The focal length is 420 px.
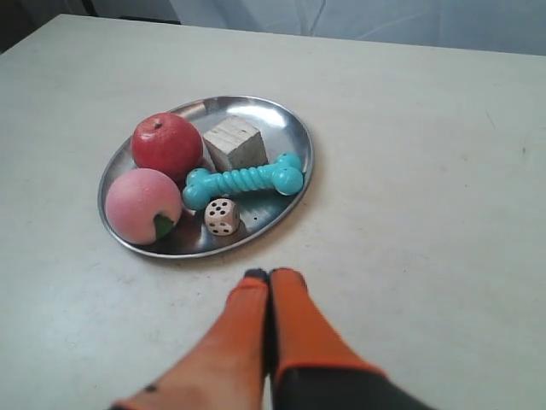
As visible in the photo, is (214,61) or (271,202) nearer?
(271,202)

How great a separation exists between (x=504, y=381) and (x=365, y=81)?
15.68 inches

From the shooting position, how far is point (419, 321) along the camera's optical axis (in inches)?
13.72

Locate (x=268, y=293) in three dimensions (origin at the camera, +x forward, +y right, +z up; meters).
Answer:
(0.100, -0.001, -0.025)

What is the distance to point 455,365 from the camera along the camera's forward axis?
0.321 meters

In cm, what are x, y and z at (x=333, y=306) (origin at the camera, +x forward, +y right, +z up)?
(37.2, 5.4, -10.4)

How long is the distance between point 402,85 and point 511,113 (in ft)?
0.443

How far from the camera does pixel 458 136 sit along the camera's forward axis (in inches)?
18.81

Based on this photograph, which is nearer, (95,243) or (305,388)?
(305,388)

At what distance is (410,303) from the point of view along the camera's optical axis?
36.0 cm

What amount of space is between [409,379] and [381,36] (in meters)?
0.637

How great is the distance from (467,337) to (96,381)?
312 mm

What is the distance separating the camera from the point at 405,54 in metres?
0.605

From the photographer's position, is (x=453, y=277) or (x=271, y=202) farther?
(x=271, y=202)

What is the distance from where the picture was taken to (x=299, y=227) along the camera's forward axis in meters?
0.437

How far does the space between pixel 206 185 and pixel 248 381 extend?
0.400 metres

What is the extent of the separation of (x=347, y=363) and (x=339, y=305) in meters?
0.311

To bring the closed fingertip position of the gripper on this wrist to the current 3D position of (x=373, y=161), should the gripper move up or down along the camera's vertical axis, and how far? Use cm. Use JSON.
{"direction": "up", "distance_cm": 6.3}

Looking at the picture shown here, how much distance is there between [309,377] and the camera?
0.067 m

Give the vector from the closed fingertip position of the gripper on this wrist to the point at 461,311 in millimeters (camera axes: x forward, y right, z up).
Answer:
(227, 156, -69)

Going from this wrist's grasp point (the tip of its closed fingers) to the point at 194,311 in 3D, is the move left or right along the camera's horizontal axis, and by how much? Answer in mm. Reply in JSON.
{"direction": "left", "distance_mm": 72}

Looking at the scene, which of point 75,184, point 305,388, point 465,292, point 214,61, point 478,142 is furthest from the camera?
point 214,61

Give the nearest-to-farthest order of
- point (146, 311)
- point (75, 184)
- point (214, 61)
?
point (146, 311), point (75, 184), point (214, 61)

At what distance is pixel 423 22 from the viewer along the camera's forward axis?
2.370ft

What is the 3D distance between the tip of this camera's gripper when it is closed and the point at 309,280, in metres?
0.281

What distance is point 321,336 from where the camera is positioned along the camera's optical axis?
0.268ft

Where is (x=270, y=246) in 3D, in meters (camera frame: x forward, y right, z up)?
(0.428, -0.002, -0.059)
